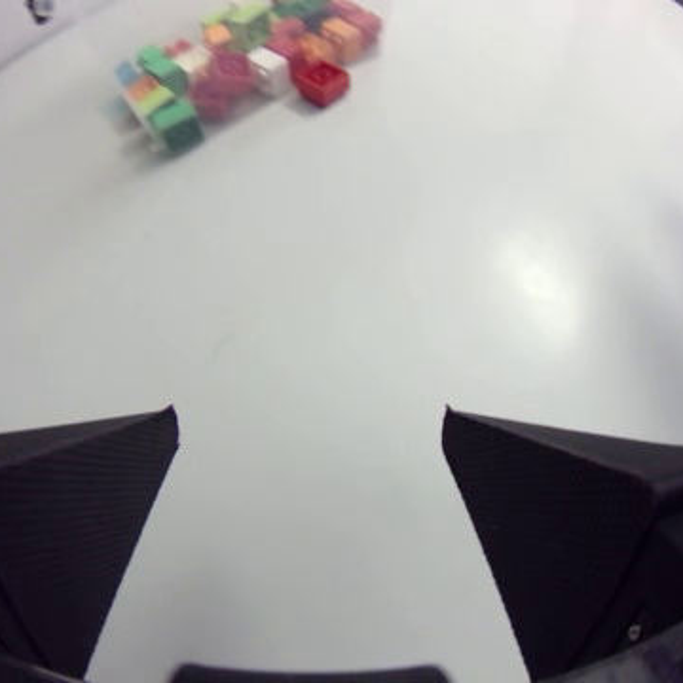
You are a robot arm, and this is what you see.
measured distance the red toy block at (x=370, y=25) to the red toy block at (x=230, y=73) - 5.6 inches.
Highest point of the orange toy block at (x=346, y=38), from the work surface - 1.9 inches.
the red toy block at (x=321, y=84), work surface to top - 0.9 inches.
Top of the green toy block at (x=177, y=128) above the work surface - 1.7 inches.
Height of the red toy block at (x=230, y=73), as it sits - 2.6 inches.
